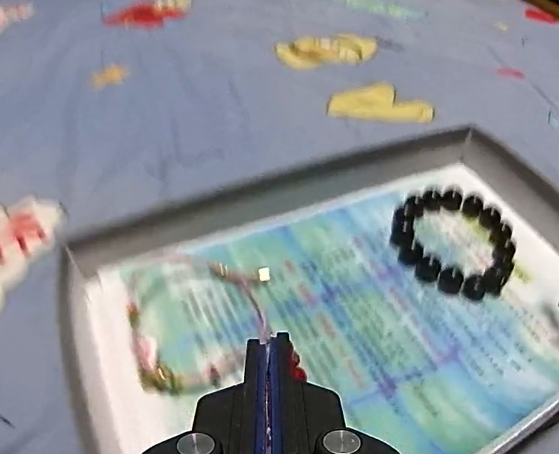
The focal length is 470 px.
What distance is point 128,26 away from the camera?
0.560 metres

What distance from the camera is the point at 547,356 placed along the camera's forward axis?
0.719 ft

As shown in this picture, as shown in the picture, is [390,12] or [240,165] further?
[390,12]

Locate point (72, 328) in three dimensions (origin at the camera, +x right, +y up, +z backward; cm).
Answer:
(-10.1, -4.9, -20.7)

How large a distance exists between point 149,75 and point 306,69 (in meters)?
0.161

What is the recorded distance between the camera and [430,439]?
19.1 centimetres

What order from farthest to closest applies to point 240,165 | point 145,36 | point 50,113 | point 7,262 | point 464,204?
point 145,36
point 50,113
point 240,165
point 464,204
point 7,262

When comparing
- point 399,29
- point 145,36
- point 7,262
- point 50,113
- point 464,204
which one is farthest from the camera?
point 399,29

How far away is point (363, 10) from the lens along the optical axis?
2.050 ft

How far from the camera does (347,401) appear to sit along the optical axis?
0.678 feet

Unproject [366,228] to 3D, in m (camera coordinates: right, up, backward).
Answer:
(0.055, -0.001, -0.290)

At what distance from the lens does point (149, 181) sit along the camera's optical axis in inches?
12.49

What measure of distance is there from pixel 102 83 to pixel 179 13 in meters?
0.225

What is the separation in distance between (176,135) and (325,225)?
15.2cm

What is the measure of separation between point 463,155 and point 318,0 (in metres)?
0.439

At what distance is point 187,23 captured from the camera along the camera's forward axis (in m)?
0.564

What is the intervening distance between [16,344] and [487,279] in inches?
10.54

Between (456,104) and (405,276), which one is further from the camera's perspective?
(456,104)

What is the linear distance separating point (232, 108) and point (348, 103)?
0.342 feet

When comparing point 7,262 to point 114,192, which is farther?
point 114,192

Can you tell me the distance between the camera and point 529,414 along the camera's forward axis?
0.194 meters

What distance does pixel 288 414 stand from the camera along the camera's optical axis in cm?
9.1

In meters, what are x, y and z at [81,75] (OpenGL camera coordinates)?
(-0.212, 0.165, -0.451)
